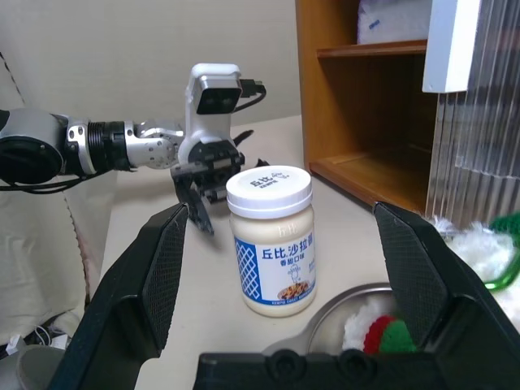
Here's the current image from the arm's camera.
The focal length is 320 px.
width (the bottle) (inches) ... 2.1
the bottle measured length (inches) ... 4.3
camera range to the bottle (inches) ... 8.0
